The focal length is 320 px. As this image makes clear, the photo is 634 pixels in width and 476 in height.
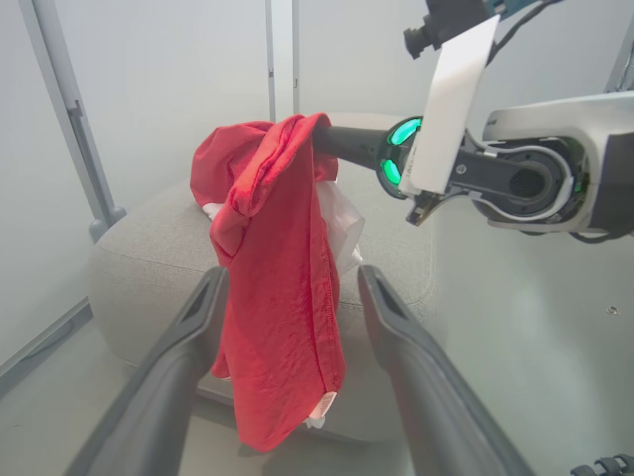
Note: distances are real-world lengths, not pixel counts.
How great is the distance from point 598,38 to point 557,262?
0.789 metres

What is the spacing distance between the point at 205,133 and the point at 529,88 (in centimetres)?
123.0

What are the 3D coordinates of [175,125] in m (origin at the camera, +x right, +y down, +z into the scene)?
(-0.444, -0.352, 0.999)

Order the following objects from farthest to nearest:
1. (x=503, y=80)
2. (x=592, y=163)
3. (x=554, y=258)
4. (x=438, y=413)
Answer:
(x=503, y=80)
(x=554, y=258)
(x=592, y=163)
(x=438, y=413)

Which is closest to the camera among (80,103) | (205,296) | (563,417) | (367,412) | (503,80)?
(205,296)

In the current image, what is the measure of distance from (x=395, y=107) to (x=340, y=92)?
254 mm

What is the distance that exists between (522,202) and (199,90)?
114.4 centimetres

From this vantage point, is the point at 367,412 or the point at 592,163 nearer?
the point at 592,163

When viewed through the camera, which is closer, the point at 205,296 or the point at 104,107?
the point at 205,296

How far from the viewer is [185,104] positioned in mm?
1024

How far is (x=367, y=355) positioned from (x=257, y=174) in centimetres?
27.5

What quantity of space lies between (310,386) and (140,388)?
0.264 m

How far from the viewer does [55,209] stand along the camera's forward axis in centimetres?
66.2

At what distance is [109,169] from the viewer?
79.0 cm

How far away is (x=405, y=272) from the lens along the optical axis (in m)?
0.417

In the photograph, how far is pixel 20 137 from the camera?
0.573 meters

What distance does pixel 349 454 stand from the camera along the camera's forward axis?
54.8 cm

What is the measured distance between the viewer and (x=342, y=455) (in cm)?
54.7

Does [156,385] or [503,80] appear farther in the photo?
[503,80]

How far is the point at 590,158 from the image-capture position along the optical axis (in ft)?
0.542

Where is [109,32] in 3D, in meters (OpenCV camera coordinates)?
(-0.483, -0.481, 0.726)

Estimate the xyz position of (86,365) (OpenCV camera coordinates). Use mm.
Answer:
(-524, 289, 679)

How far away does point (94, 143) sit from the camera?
0.736 m
